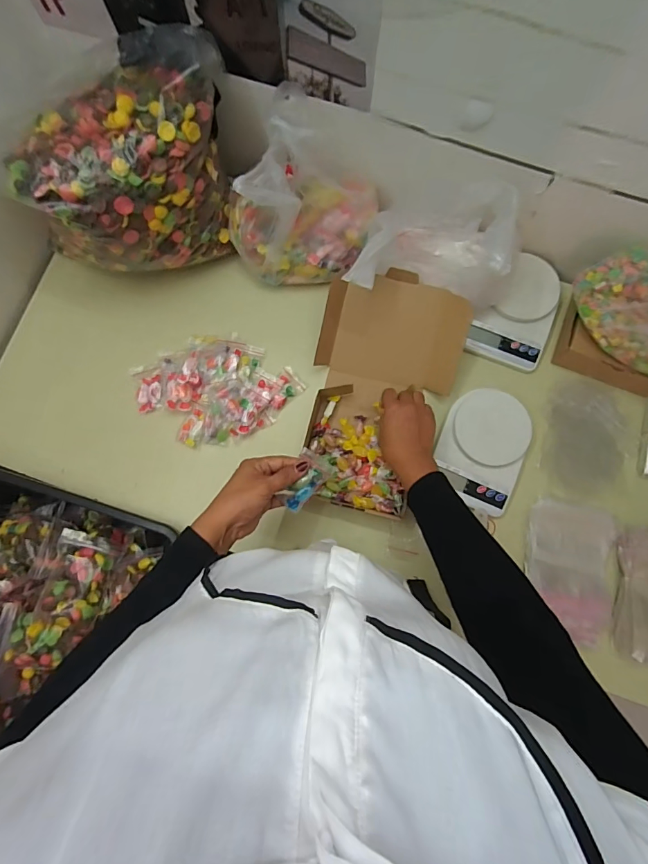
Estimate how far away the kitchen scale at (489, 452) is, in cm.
62.6
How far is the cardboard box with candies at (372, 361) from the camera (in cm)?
62.9
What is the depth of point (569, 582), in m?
0.598
